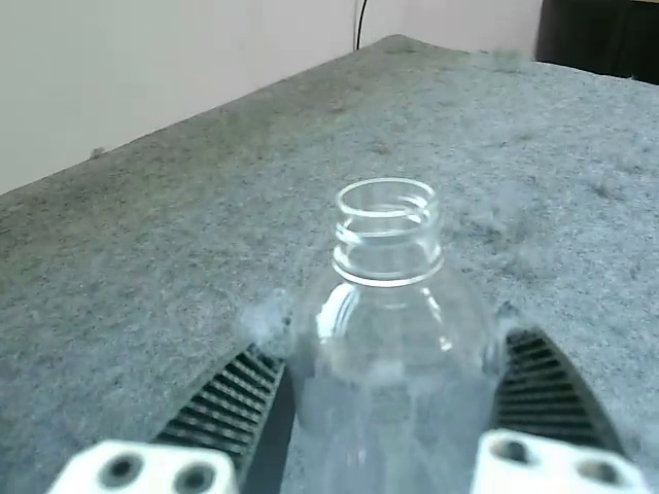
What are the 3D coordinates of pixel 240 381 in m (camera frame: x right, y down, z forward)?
(-0.020, 0.030, 0.104)

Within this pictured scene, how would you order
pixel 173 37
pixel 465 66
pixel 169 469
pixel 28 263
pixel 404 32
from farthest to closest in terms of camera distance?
pixel 404 32
pixel 465 66
pixel 173 37
pixel 28 263
pixel 169 469

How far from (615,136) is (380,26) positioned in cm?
37.3

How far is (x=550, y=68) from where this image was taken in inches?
21.95

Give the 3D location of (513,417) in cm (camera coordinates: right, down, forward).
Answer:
(3.6, 3.3, 9.2)

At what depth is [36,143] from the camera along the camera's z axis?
0.418 metres

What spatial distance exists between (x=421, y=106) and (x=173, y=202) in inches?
11.08

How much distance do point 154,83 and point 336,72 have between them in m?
0.232

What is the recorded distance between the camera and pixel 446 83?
1.793ft

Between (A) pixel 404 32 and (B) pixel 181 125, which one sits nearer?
(B) pixel 181 125

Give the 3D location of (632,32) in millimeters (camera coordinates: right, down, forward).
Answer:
(647, -457, 987)

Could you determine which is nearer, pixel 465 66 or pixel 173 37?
pixel 173 37

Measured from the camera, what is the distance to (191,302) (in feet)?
0.974

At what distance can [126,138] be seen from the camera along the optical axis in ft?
1.558

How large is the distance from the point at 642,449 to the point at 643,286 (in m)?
0.111

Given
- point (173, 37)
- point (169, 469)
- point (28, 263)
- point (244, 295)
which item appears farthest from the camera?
point (173, 37)

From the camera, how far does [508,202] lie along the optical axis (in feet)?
1.170

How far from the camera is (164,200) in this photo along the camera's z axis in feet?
1.292

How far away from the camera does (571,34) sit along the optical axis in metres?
1.016

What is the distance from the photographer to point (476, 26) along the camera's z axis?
2.706 ft

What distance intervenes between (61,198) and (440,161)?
1.097 feet

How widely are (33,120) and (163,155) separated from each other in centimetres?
11.0

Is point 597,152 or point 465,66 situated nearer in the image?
point 597,152
